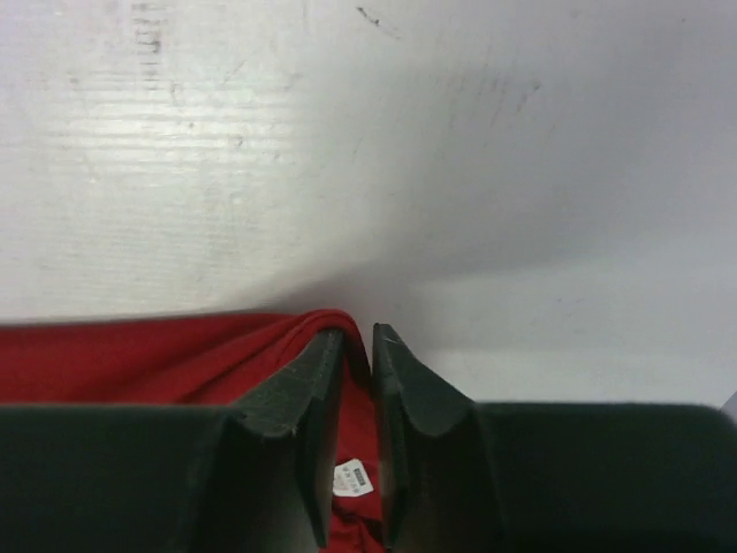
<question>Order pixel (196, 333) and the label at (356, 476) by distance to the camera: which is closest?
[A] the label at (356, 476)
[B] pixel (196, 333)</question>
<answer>[B]</answer>
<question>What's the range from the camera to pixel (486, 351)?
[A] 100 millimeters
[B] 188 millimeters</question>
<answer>[B]</answer>
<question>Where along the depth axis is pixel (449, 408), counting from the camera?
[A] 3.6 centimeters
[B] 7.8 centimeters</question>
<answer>[B]</answer>
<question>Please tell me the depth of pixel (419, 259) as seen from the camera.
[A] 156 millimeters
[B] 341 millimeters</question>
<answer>[A]</answer>
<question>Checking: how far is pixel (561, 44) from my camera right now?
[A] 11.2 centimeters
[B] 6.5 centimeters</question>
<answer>[A]</answer>
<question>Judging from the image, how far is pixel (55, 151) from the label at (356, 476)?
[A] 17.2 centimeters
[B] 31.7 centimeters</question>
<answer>[A]</answer>
